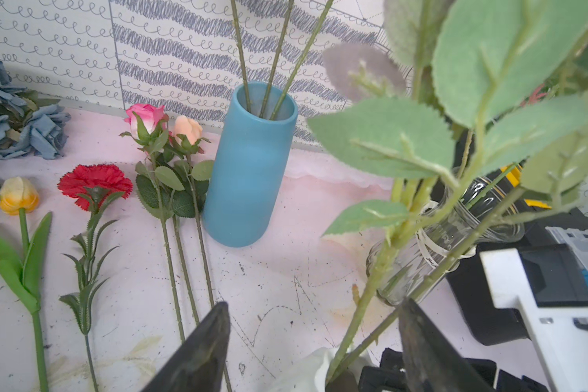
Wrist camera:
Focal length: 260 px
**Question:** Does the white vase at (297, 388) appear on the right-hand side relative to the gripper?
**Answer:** No

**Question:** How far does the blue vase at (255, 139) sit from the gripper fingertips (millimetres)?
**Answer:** 195 millimetres

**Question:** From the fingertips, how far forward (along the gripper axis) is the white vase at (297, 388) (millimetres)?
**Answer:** 33 millimetres

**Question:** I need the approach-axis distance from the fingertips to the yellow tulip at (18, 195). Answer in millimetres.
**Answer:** 197 millimetres

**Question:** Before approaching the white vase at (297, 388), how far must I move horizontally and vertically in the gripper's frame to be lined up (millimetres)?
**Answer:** 11 millimetres to the left, 119 millimetres down

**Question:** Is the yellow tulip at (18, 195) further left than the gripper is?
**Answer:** Yes

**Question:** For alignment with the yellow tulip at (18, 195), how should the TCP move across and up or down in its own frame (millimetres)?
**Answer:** 345 millimetres to the left, 80 millimetres down

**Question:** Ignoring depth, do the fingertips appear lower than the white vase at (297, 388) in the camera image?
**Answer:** No

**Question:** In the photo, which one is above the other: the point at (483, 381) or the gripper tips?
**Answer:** The gripper tips

